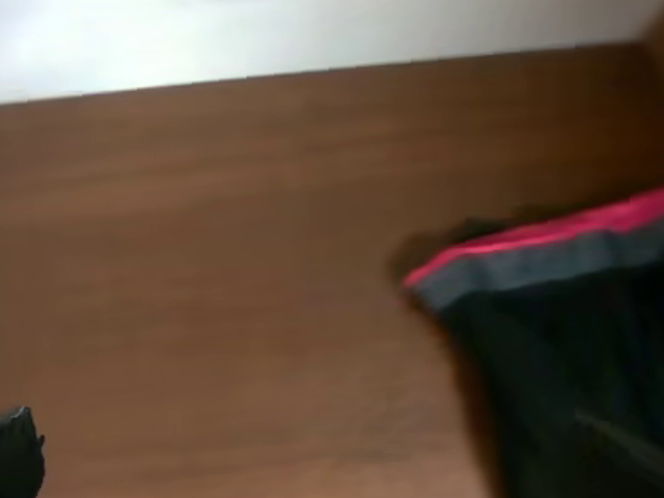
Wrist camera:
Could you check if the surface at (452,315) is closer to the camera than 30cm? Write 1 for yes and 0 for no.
0
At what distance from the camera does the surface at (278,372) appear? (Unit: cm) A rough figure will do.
50cm
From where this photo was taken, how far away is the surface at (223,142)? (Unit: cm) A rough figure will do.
59cm
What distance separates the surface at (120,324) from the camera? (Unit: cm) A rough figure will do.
51cm
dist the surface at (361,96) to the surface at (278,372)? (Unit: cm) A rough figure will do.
32cm
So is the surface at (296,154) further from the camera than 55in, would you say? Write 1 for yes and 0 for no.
0
